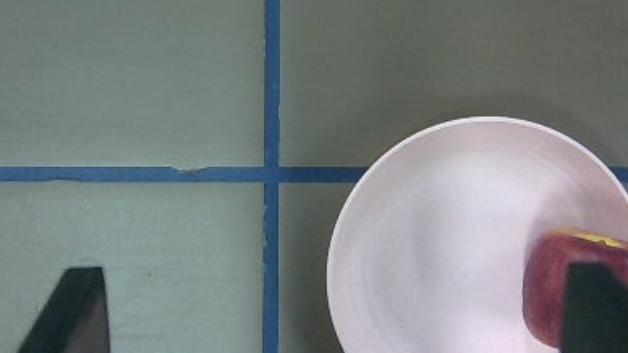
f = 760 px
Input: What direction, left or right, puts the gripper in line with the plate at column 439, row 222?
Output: right
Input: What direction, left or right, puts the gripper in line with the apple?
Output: right
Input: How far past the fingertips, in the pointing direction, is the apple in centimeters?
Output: 25.8 cm
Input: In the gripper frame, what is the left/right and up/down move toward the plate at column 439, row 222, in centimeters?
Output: 8.3 cm right; 10.2 cm down
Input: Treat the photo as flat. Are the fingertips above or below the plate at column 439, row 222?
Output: below
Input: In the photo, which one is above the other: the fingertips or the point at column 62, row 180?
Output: the point at column 62, row 180
